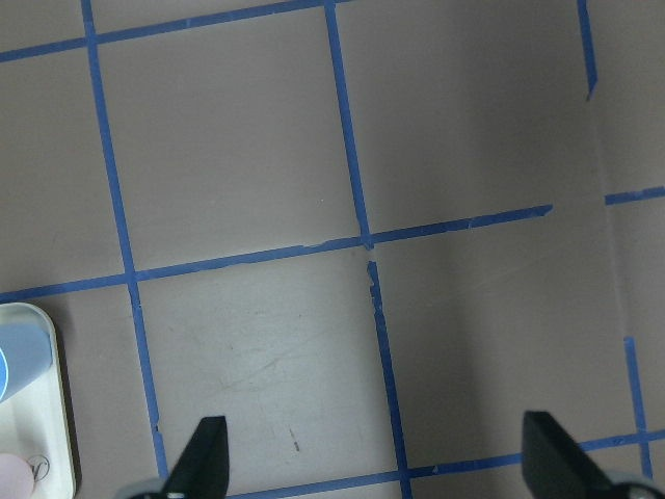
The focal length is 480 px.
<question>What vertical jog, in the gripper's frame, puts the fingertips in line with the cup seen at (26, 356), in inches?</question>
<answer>down by 2.7 in</answer>
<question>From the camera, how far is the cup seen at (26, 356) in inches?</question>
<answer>17.3 in</answer>
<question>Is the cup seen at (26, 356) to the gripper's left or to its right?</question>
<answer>left</answer>
